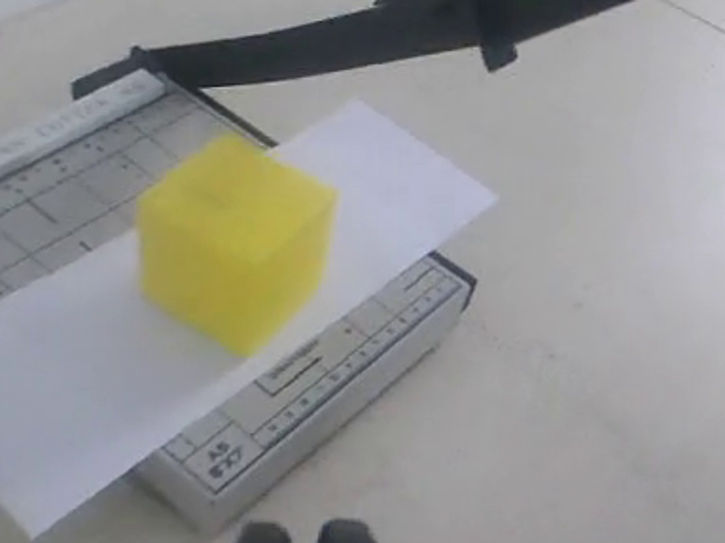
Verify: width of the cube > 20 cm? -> No.
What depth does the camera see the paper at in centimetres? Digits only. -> 38.6
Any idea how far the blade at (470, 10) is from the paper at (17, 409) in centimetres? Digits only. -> 24.9
